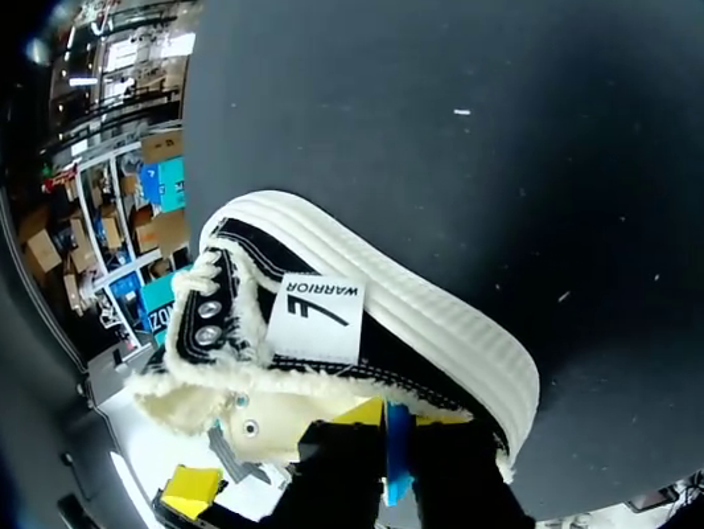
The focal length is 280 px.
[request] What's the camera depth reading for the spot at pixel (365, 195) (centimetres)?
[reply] 13.2
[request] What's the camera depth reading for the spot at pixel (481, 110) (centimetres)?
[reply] 7.9
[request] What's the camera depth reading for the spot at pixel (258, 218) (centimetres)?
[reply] 15.4
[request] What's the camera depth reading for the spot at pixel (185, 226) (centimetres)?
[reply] 146.3
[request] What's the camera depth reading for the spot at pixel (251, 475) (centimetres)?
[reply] 216.7
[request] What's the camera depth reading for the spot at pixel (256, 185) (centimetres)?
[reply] 21.2
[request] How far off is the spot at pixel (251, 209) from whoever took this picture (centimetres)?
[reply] 16.1
